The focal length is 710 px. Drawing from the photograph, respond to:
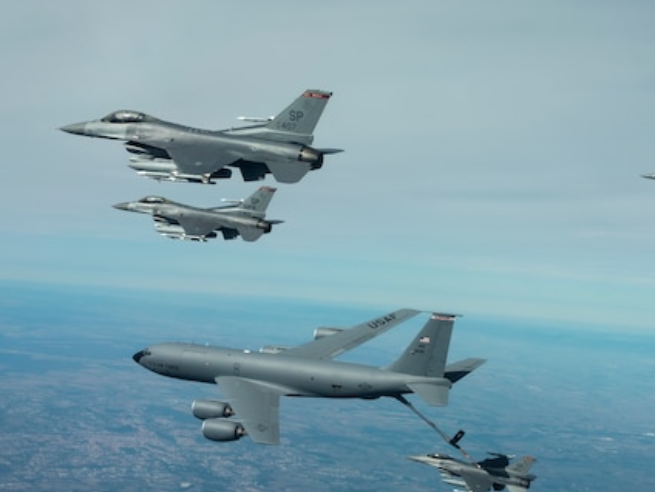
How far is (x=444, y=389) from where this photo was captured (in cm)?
7391

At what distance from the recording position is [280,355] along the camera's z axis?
7896 centimetres

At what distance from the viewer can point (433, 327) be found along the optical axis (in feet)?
244

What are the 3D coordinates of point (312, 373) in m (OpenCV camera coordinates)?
(-1.59, 13.78, 76.37)

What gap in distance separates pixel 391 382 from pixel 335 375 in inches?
237

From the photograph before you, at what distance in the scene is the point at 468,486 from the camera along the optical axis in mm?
79795

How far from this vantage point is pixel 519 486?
257 ft

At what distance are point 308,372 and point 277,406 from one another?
5449mm

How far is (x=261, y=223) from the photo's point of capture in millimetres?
77437

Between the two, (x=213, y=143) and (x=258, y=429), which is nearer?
(x=258, y=429)

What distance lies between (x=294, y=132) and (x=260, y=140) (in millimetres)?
3936

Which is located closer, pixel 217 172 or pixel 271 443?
pixel 271 443

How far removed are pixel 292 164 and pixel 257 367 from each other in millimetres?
22557

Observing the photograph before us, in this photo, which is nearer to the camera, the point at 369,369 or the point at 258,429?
the point at 258,429

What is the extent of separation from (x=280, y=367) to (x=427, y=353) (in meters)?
16.0

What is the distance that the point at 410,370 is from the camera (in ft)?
247

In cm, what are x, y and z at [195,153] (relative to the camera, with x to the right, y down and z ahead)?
(-1464, -1019, 7834)

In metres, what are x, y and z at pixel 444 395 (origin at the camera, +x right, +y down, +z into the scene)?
(12.07, 15.43, 73.28)

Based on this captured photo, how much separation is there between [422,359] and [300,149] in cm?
2581

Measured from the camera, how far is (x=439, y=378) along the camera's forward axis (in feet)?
245

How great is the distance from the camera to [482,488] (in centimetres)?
7994
